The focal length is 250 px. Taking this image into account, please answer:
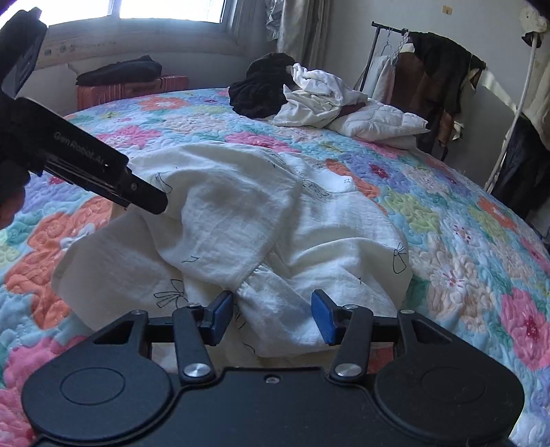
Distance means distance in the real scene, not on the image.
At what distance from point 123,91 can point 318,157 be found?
2.373 feet

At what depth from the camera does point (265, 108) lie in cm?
65.1

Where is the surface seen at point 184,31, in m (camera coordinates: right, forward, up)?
(-0.438, 0.923, 1.049)

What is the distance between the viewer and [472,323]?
221 mm

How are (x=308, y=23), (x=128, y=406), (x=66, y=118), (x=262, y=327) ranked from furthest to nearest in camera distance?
(x=308, y=23)
(x=66, y=118)
(x=262, y=327)
(x=128, y=406)

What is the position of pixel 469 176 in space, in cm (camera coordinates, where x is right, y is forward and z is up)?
(113.9, 112.0, 36.2)

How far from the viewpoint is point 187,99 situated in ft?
2.29

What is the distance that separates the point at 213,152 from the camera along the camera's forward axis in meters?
0.21

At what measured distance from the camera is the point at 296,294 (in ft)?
0.48

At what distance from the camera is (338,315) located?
99 millimetres

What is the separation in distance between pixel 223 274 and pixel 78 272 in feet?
0.31

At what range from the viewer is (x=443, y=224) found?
38.7 centimetres

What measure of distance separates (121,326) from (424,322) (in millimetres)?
106

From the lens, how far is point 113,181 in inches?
4.85

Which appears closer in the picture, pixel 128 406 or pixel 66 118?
pixel 128 406

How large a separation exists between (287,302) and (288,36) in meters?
1.50

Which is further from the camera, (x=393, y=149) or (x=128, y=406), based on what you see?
(x=393, y=149)

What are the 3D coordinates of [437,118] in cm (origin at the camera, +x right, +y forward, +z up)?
(75.6, 89.2, 54.8)

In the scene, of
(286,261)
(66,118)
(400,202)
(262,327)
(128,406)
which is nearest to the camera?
(128,406)

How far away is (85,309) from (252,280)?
107 millimetres

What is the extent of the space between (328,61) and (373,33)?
371 millimetres

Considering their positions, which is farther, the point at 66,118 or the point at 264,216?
the point at 66,118

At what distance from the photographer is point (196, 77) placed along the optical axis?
3.703 feet
